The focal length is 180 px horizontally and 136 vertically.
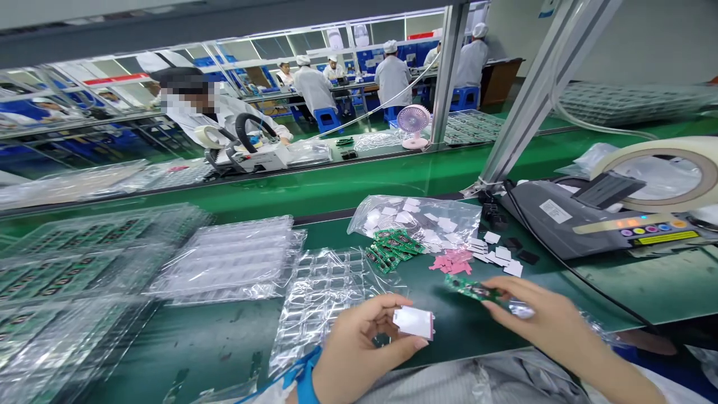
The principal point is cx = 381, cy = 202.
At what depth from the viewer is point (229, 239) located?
394 millimetres

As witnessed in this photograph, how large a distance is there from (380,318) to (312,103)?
11.838 feet

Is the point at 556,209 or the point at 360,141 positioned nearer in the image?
the point at 556,209

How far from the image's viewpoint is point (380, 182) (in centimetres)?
88.4

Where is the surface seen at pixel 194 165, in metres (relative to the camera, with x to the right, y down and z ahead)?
(-0.969, -0.257, 0.920)

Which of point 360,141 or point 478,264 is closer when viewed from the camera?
point 478,264

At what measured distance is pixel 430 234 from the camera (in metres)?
0.40

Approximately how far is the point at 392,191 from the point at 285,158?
1.719 ft

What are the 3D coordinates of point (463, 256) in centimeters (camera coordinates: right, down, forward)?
(16.2, 14.2, 34.8)

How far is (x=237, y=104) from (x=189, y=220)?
1.03m

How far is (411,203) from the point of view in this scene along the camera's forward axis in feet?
1.57

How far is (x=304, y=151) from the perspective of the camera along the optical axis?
84.3 centimetres

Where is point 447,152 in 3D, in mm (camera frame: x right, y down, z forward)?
(282, -284, 756)

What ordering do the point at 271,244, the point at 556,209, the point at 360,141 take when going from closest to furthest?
the point at 556,209
the point at 271,244
the point at 360,141

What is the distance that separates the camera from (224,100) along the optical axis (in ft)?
3.21

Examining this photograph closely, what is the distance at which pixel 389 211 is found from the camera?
44.0 cm

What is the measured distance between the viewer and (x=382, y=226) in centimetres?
41.1

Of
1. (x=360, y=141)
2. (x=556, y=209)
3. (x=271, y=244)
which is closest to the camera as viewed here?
(x=556, y=209)

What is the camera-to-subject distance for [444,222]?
1.382 feet

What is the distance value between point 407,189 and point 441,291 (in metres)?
0.71

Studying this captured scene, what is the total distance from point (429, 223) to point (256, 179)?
0.72m

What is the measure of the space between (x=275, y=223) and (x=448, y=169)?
0.74 meters
